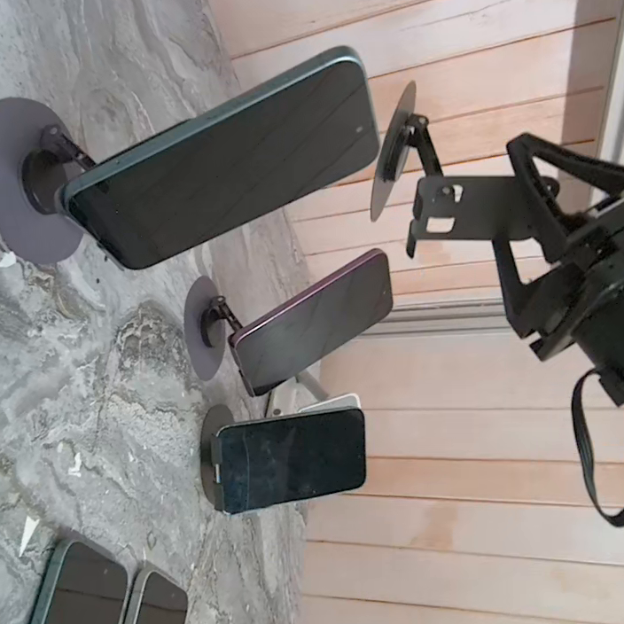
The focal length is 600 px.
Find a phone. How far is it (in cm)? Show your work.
Location: (279, 143)
Opposite edges: (91, 234), (370, 97)
Span in the image = √((370 − 91)² + (234 − 97)²) = 311 px
Physical span ≈ 14.5 cm
Depth = focal length × physical span ÷ span in the image = 600 × 14.5 ÷ 311 = 28.0 cm
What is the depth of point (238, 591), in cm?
57.4
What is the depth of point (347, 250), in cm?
87.3
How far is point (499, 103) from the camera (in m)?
0.653
